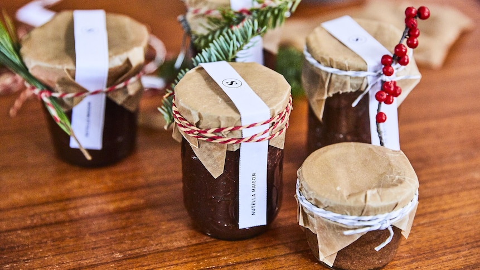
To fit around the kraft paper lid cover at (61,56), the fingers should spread 0.087 m.
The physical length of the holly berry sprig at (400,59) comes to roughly 0.093 m.
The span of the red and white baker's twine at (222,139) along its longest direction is 0.064 m.
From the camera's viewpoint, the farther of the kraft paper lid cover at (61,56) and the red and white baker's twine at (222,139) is the kraft paper lid cover.
